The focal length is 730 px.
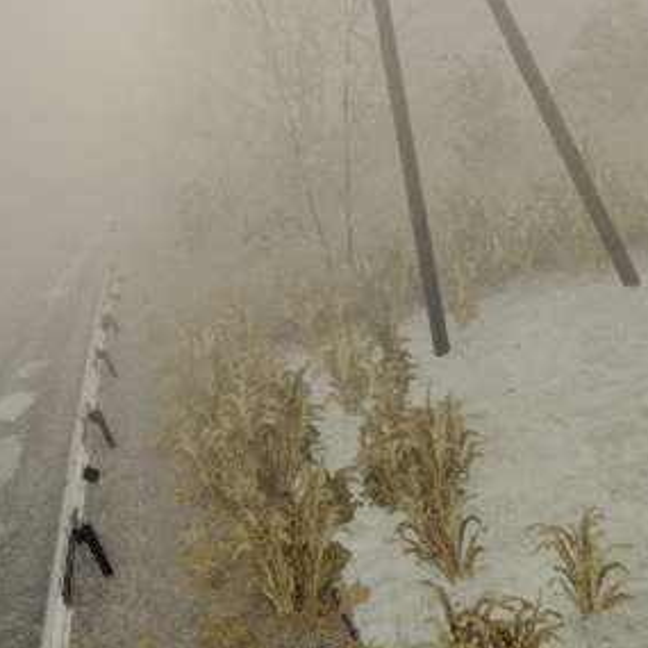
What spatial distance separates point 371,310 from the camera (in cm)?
1765

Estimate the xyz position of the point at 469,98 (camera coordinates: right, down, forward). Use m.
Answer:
(4.50, -7.25, 27.17)

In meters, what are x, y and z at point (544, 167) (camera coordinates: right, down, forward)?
(6.74, -4.78, 26.35)

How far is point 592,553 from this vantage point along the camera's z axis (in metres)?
7.54

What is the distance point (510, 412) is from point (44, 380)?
1386 centimetres

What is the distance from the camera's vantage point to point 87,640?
8755 mm

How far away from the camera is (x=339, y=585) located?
9.17m

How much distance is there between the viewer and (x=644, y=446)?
10826 mm

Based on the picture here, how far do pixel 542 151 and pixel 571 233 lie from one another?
40.1ft

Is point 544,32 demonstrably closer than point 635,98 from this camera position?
No

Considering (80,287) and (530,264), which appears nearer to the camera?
(530,264)

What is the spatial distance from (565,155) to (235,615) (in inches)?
405

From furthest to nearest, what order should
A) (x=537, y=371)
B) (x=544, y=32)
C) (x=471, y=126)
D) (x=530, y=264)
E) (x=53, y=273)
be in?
(x=544, y=32) → (x=53, y=273) → (x=471, y=126) → (x=530, y=264) → (x=537, y=371)

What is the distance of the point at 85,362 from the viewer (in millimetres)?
21435

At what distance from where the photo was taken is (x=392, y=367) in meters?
12.9

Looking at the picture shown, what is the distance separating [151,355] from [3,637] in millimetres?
12104

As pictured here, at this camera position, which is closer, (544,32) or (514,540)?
(514,540)

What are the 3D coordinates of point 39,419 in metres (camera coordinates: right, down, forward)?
(-7.20, 2.39, 17.39)

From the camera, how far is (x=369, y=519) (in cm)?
1077

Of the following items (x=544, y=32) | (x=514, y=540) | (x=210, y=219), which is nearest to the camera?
(x=514, y=540)

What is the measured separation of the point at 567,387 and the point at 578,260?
4622 millimetres

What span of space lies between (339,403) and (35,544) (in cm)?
597
